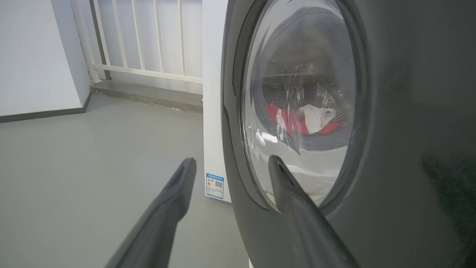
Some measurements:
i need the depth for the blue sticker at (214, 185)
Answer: 0.620 m, roughly.
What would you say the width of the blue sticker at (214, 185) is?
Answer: About 0.066 m.
